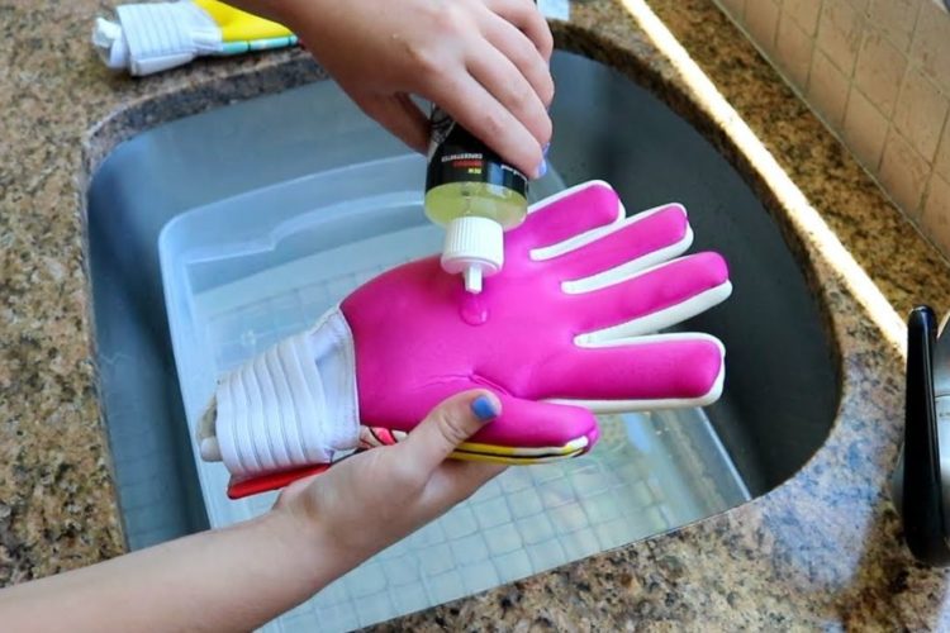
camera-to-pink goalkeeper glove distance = 71.7cm
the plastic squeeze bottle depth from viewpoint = 71.4cm
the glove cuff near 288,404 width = 8.2cm
